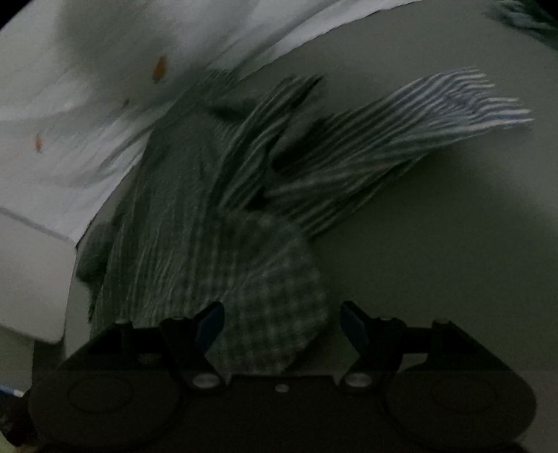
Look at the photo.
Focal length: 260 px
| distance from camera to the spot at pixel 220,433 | 3.8 centimeters |
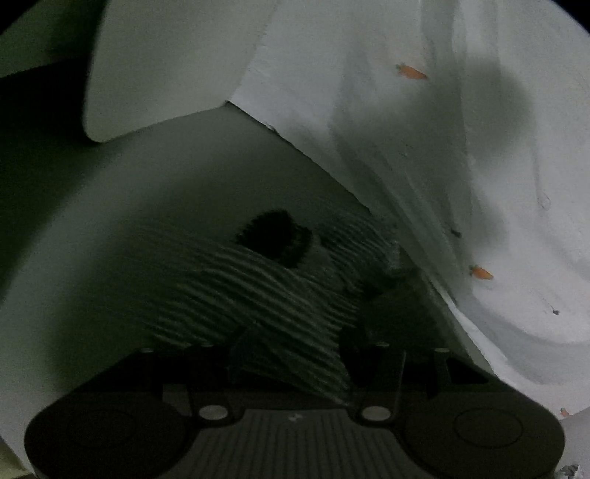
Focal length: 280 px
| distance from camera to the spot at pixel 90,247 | 24.9 centimeters |
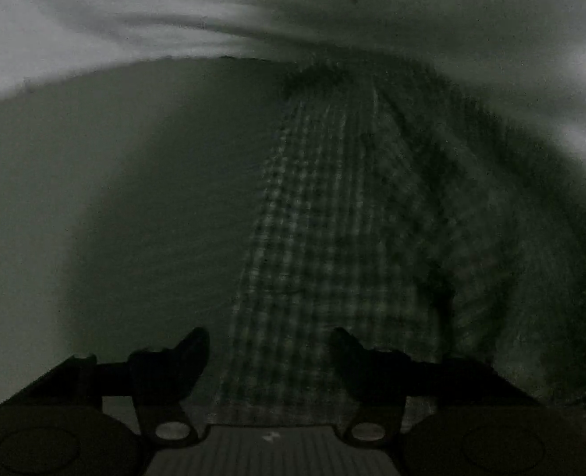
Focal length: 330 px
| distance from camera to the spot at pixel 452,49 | 33.4 centimeters |
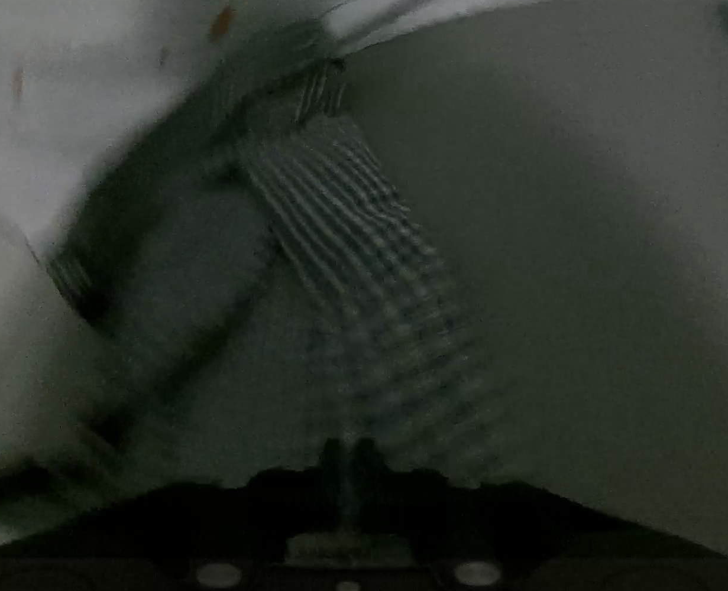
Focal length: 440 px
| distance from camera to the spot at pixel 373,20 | 54.4 centimeters |
